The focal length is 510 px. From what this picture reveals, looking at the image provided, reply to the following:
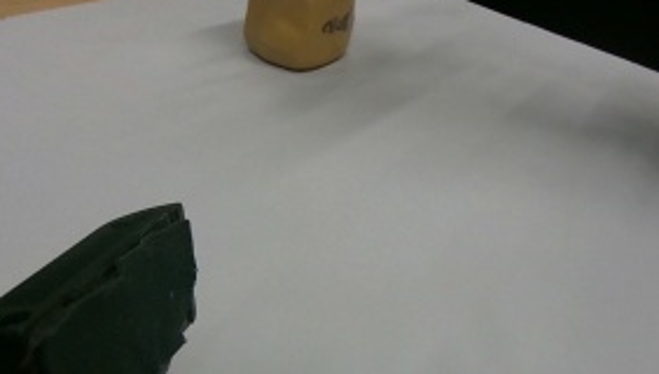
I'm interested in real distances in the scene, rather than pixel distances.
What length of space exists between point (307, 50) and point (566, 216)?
0.694 ft

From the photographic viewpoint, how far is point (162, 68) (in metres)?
0.360

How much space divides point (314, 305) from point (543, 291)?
0.111 m

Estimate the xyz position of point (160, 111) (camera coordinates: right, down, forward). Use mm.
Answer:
(-100, -45, 320)

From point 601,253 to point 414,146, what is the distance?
0.129 m

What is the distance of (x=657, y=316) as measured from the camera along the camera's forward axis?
22.8 centimetres

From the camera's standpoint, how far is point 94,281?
6.9 centimetres

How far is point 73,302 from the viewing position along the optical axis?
0.064m

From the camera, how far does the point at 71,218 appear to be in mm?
241

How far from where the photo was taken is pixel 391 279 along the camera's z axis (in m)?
0.231

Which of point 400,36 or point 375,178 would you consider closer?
point 375,178

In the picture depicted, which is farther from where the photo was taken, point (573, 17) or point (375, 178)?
point (573, 17)

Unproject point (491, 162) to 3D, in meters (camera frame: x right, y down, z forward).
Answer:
(0.105, -0.016, 0.318)

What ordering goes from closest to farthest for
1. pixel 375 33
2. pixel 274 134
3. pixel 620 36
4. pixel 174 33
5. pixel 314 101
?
pixel 274 134, pixel 314 101, pixel 174 33, pixel 375 33, pixel 620 36

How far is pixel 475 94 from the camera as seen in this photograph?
39.3 cm

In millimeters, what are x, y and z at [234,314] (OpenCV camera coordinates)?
(-37, 51, 208)

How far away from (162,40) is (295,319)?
10.55 inches

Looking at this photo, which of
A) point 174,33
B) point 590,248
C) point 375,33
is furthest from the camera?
point 375,33

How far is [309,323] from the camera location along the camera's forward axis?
207 mm

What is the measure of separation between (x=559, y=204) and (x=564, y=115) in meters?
0.125

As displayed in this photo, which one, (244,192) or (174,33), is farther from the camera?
(174,33)

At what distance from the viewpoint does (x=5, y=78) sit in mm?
326

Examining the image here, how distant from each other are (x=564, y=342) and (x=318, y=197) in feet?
0.457
